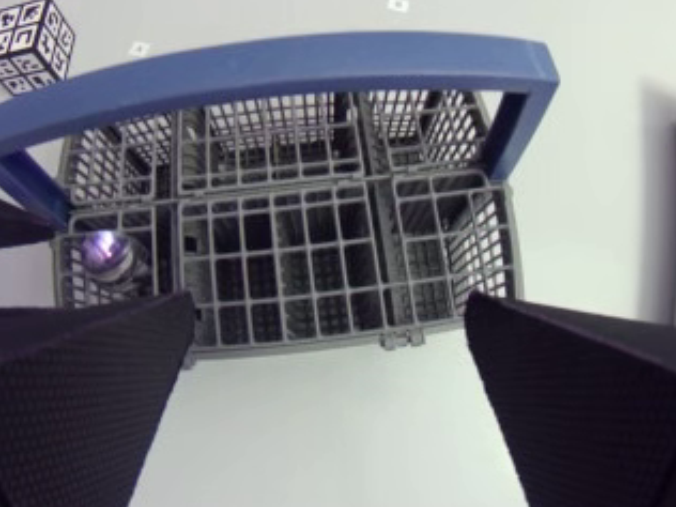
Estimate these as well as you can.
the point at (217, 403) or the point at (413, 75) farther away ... The point at (217, 403)
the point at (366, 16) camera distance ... 15.1 in
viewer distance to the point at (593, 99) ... 14.6 in
